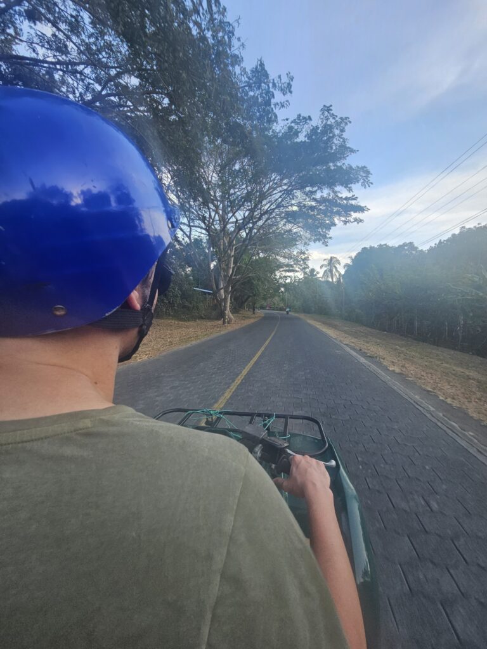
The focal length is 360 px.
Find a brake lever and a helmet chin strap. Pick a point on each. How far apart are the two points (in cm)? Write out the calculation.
Brake lever: at (287, 462), depth ≈ 67.1 cm
Helmet chin strap: at (134, 315), depth ≈ 52.3 cm
Difference across the image ≈ 36.1 cm
Depth difference = 67.1 - 52.3 = 14.8 cm
Straight-line distance = sqrt(difference across the image^2 + depth difference^2) = sqrt(36.1^2 + 14.8^2) = 39.0 cm
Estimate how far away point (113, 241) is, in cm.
50.3
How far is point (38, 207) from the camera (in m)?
0.45
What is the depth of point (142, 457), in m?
0.39
